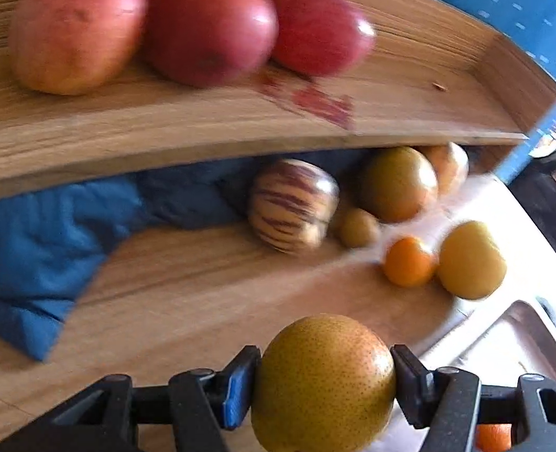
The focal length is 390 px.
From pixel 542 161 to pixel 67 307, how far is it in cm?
183.8

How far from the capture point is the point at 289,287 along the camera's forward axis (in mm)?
223

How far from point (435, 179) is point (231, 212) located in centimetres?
15.2

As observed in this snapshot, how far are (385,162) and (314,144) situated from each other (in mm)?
71

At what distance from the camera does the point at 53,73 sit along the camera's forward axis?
0.137 meters

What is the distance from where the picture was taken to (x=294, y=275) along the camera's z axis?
0.229m

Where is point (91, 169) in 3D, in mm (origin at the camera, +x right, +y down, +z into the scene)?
(-79, -25, 150)

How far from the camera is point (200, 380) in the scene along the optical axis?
0.318ft

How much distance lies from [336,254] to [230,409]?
6.52 inches

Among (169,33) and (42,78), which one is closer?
(42,78)

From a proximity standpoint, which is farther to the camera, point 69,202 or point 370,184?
point 370,184

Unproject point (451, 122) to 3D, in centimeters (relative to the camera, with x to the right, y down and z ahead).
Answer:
(13.9, -8.7, 28.7)

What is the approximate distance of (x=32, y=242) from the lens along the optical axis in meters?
0.143

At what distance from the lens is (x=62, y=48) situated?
0.129m

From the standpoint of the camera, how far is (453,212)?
33.0 cm

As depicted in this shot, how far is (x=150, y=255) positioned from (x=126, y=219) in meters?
0.029

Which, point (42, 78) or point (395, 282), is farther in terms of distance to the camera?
point (395, 282)

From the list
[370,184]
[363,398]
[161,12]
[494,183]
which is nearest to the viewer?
[363,398]

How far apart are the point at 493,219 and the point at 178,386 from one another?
1.176 ft

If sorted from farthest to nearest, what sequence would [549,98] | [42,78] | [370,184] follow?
[549,98] → [370,184] → [42,78]

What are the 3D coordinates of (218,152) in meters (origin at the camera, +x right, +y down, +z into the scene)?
(-0.029, -0.035, 0.183)

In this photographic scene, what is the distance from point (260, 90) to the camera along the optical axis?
0.698 ft

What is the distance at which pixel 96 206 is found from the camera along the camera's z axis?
0.163 meters
